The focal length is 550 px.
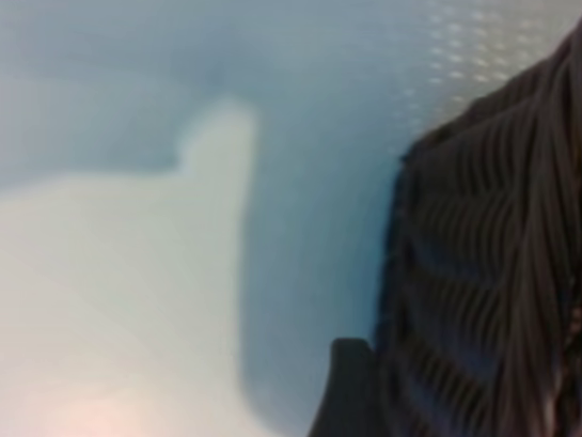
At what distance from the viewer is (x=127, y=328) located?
0.195 meters

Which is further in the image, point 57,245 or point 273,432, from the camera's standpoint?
point 273,432

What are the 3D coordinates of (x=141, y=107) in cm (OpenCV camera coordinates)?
(-4.9, -3.7, 17.9)

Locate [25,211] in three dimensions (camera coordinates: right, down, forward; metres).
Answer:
(-0.083, -0.002, 0.171)

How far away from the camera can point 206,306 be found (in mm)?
207

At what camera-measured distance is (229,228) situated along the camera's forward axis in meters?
0.203

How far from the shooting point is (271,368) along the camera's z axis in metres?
0.227

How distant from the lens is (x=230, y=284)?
20.9 centimetres

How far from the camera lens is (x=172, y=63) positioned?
18.0cm

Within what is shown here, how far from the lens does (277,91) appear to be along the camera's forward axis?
19.9cm

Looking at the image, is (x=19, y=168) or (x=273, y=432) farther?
(x=273, y=432)

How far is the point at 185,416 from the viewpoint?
21.5cm

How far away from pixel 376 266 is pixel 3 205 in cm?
14.5

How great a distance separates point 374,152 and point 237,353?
96mm

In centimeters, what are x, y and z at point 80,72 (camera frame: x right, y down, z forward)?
(-6.5, -4.5, 16.8)

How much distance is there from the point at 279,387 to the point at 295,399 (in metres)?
0.010

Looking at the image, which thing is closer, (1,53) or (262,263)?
(1,53)

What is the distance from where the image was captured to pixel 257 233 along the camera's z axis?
209 millimetres

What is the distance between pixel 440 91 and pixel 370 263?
7.8 centimetres

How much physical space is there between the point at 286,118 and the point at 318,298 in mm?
76

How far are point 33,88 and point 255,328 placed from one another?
0.117 metres
